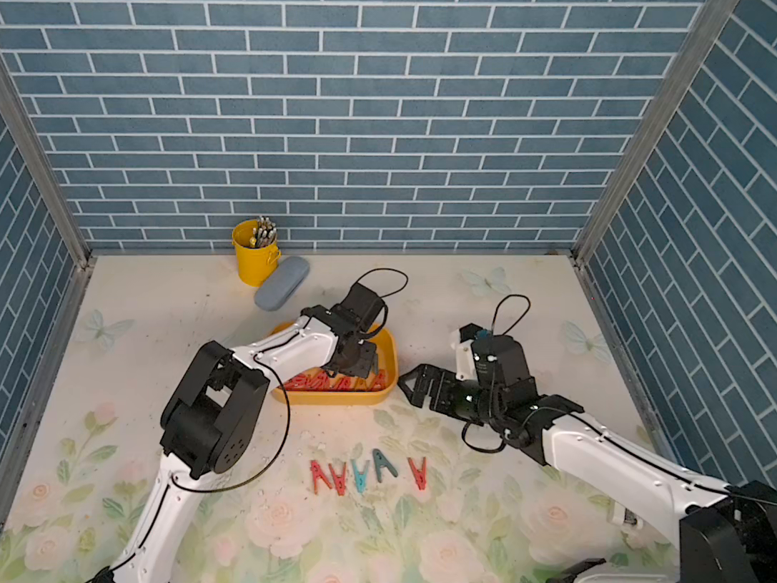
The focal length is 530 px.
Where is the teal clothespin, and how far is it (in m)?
(381, 462), 0.907 m
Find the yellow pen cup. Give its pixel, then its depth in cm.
(258, 254), 109.5 cm
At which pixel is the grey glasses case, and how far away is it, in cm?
(279, 287), 113.8 cm
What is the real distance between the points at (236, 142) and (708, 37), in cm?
82.8
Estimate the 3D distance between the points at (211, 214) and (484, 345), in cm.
71.0
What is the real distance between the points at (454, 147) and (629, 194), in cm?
39.4
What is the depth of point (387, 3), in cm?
84.5
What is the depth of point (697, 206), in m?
0.910
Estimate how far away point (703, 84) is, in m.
0.898
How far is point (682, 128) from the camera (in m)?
0.945
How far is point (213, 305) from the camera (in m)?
1.137
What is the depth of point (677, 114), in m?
0.959
